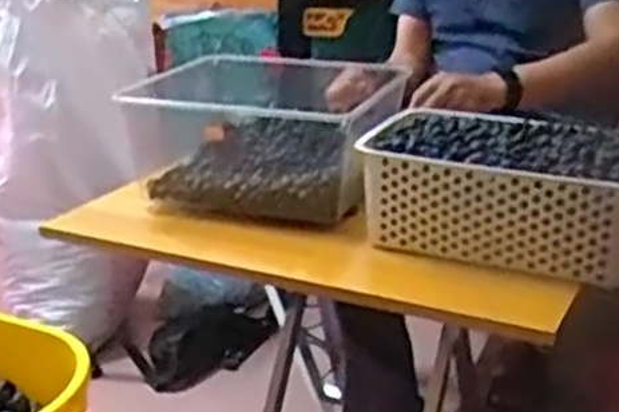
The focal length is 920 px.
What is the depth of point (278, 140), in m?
1.083
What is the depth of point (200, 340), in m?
1.727
